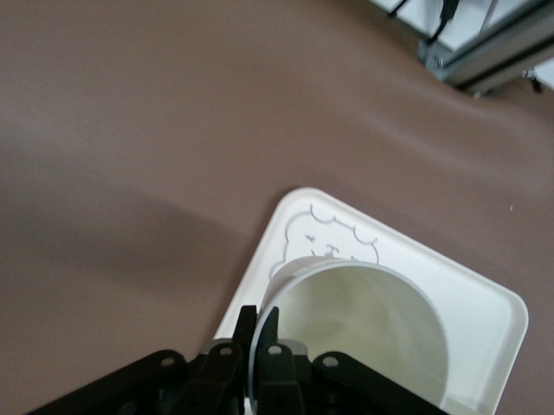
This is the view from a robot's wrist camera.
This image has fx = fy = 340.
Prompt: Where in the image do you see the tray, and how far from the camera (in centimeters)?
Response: (493, 303), 36.6 cm

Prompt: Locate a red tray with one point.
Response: not in view

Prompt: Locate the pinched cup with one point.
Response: (363, 328)

